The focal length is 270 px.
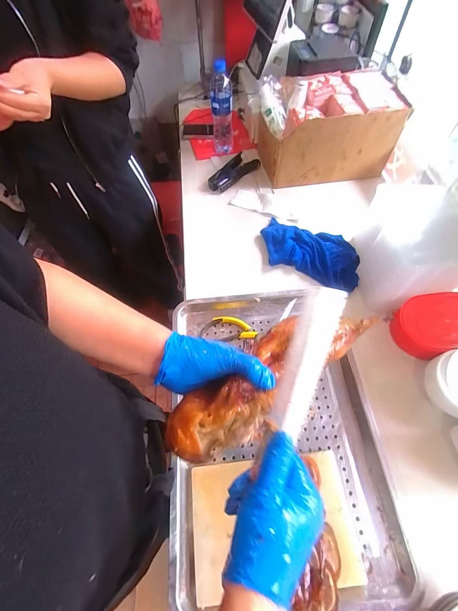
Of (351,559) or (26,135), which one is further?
(26,135)

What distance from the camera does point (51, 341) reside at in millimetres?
234

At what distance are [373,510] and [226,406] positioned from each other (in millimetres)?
329

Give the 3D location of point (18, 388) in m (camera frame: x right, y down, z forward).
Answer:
(-0.168, 0.066, 0.218)

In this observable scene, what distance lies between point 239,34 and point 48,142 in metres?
0.858

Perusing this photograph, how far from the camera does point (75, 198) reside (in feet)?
2.499

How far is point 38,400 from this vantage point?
0.223 m

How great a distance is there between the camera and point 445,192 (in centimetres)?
58.8

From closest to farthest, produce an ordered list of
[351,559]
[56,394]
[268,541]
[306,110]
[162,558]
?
[268,541] < [56,394] < [351,559] < [306,110] < [162,558]

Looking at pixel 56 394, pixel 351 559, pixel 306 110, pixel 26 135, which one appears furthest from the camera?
pixel 306 110

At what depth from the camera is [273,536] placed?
0.689 ft

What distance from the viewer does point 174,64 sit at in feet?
3.885

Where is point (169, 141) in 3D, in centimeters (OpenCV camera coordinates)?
(-31.0, -84.9, 141.7)

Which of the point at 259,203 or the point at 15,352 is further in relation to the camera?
the point at 259,203

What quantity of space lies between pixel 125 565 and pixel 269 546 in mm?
200

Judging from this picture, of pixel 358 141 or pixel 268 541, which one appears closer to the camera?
pixel 268 541

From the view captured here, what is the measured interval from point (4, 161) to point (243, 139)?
0.695m

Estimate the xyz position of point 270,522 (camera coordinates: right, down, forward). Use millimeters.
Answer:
(33, 169, 214)

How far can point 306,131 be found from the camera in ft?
2.215

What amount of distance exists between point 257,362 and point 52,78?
2.122 feet

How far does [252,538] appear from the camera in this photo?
0.213 m

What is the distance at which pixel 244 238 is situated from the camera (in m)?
0.741

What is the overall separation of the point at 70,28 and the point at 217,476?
3.031 ft
